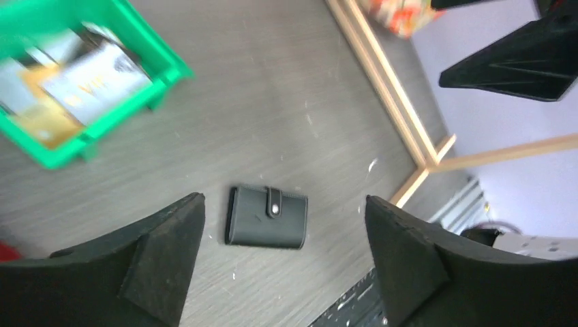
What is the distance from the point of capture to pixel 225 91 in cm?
40.2

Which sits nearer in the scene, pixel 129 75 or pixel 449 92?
pixel 129 75

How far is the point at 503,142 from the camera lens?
641mm

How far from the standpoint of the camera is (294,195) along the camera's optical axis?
40.3 cm

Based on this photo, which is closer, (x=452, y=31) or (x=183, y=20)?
(x=183, y=20)

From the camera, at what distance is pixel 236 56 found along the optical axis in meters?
0.42

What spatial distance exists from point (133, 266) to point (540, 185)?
0.79 meters

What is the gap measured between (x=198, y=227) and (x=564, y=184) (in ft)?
2.46

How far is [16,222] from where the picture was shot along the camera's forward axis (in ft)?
0.88

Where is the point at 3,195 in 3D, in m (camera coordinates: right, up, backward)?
(-0.260, -0.027, -0.265)

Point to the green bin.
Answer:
[167,65]

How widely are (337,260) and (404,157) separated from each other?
25.8 centimetres

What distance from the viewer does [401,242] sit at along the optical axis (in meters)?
0.10

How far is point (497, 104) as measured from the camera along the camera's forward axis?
0.62 metres

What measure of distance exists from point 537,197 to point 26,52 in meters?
0.88

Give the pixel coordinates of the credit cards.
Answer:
(92, 75)

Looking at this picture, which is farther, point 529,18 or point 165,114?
point 529,18

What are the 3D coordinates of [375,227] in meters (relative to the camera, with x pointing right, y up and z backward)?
(0.039, -0.028, -0.131)

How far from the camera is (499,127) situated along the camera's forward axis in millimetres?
636
